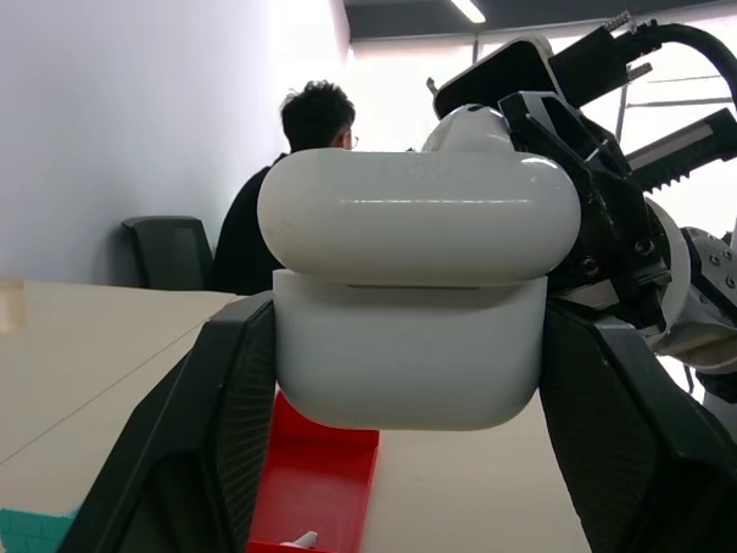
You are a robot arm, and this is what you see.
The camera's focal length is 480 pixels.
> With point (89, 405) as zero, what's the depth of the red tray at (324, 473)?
approx. -7.8 cm
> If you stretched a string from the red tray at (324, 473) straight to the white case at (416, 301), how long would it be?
approx. 27.6 cm
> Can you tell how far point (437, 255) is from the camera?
approx. 7.7 cm
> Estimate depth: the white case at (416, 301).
approx. 8.6 cm
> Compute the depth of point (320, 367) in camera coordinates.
approx. 8.6 cm
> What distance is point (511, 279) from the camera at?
approx. 8.0 cm
